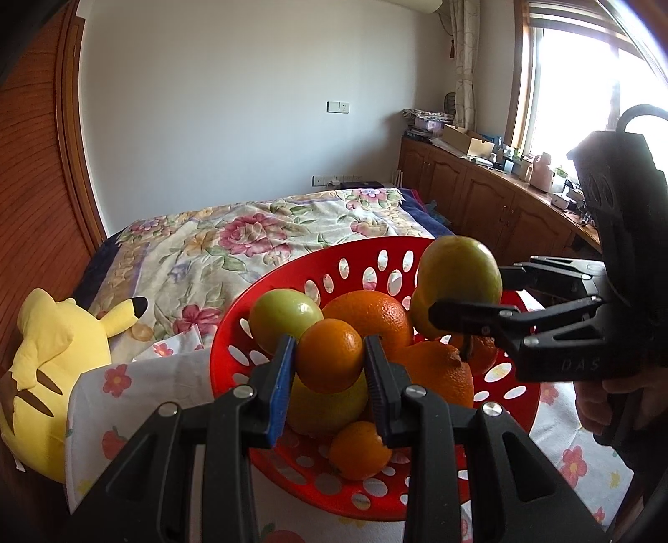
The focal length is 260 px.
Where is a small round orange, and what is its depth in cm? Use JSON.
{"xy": [330, 355], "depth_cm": 10.0}
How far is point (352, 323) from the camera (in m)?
0.189
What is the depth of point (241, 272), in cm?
74.4
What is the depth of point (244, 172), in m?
1.676
